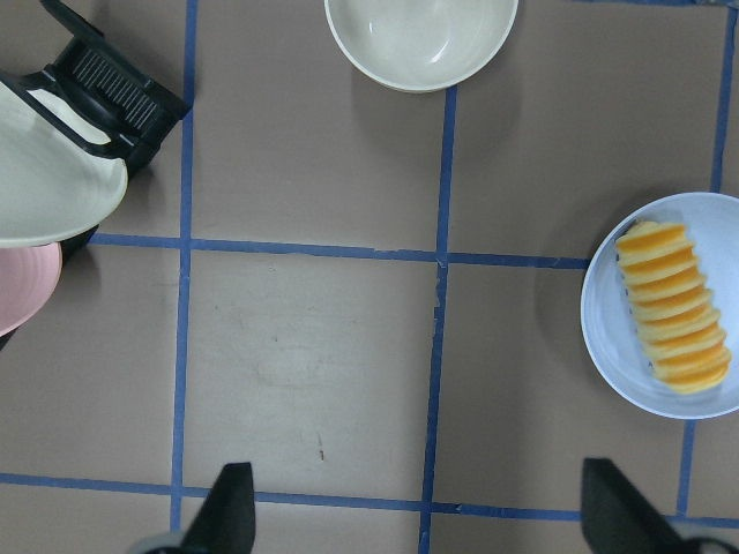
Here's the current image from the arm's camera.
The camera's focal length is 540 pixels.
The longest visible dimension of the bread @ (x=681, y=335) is 0.15 metres.
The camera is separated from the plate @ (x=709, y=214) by 0.48 metres.
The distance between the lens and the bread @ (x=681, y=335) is 0.46 metres.
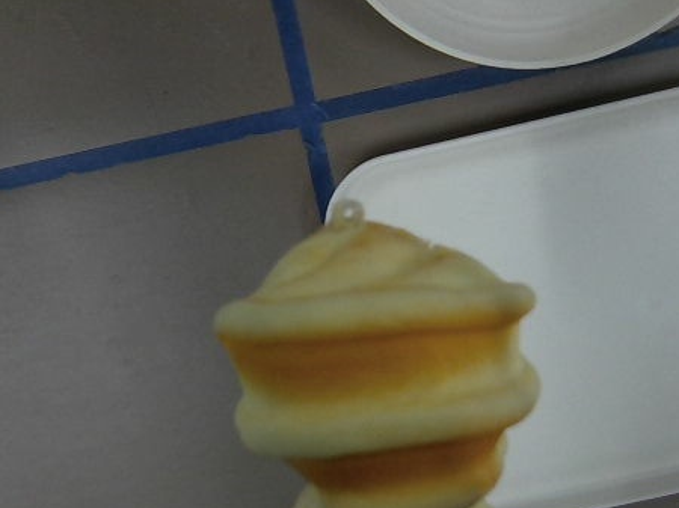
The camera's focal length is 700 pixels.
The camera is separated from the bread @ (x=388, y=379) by 0.11 metres.
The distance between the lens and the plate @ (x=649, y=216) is 0.34 metres.
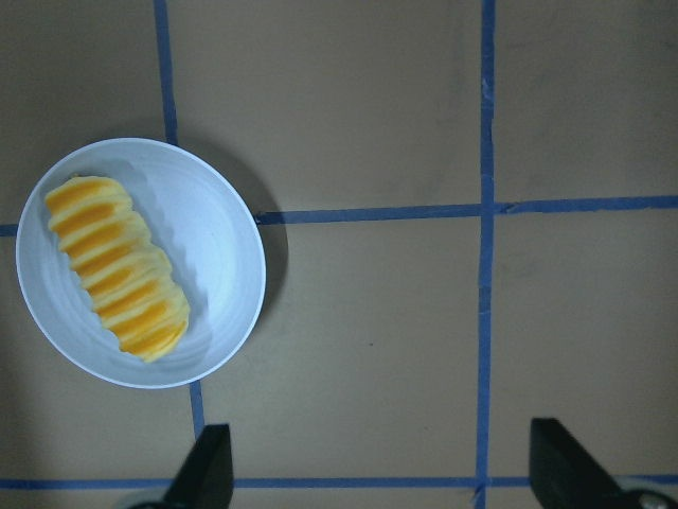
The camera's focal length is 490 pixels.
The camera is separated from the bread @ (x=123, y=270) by 0.36 metres.
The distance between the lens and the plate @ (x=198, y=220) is 0.39 metres.
